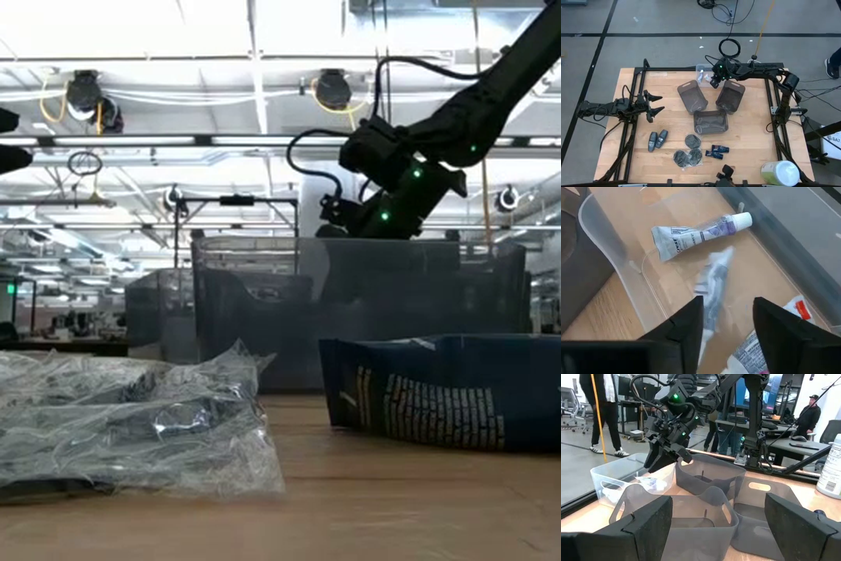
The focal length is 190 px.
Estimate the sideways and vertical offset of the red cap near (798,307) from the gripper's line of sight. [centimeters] Right: 6.3 centimeters; down: 2.5 centimeters
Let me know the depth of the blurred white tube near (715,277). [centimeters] 16.9 centimeters
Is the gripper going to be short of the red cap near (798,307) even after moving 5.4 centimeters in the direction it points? No
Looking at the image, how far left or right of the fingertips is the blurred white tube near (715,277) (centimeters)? Left: 0.5 centimeters
